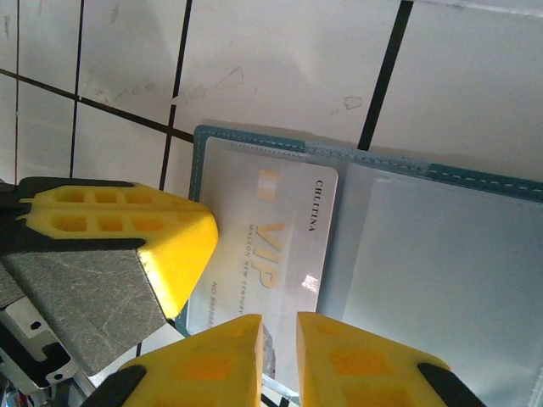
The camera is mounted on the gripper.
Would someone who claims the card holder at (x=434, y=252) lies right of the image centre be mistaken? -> no
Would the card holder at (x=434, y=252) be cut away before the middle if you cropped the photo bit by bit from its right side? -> yes
